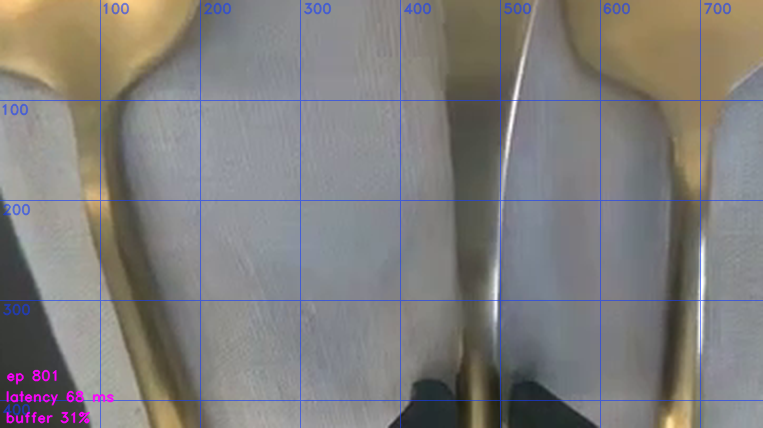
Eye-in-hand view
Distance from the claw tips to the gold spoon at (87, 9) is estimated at eight centimetres.
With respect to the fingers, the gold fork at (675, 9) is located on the right.
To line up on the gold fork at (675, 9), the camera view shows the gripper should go up.
